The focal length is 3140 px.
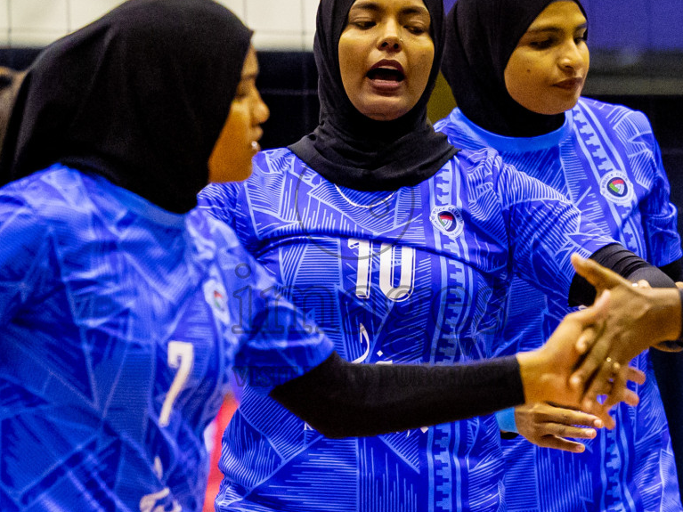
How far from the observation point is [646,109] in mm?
11482

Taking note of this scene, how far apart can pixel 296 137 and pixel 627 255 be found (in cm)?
514

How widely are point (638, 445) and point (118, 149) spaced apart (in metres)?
2.44

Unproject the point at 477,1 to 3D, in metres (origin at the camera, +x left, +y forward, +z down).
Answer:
(-0.31, 7.16, -0.58)

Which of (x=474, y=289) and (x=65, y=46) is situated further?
(x=474, y=289)

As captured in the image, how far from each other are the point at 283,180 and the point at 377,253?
0.99ft

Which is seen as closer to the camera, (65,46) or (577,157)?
(65,46)

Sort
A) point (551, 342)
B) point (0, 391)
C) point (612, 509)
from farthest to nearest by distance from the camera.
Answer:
1. point (612, 509)
2. point (551, 342)
3. point (0, 391)

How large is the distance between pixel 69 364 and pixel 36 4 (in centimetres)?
1013

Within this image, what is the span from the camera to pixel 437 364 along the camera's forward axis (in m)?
5.14

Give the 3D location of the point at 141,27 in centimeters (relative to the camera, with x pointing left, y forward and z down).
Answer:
(28, 436, -32)

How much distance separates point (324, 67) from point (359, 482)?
113 cm

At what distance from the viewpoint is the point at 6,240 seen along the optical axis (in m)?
4.07

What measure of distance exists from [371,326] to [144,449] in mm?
1514

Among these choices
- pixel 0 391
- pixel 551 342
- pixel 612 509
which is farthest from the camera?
pixel 612 509

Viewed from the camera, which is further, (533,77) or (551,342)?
(533,77)

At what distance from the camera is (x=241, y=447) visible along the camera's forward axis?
579cm

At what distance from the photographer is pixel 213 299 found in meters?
4.53

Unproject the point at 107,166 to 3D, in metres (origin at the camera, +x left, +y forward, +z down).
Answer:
(0.32, 4.36, -0.12)

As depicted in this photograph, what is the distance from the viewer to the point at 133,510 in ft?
13.9

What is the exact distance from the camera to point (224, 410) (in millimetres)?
9278

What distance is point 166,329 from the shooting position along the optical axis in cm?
433

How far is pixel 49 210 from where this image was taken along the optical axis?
4160mm
